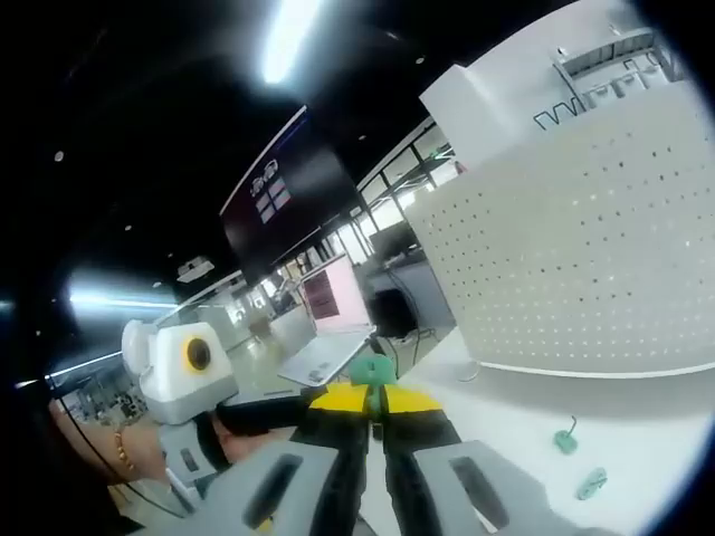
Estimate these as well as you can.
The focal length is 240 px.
In camera coordinates, pixel column 564, row 229 has a depth of 0.7 feet.
Measured from the camera, the farther of pixel column 525, row 292 and pixel column 335, row 77 is pixel column 335, row 77.
Depth-wise, pixel column 292, row 308 exceeds pixel column 411, row 354 by 6.4 feet.
Straight-line distance, pixel column 248, row 103 to pixel column 564, row 229: 8.6 feet.
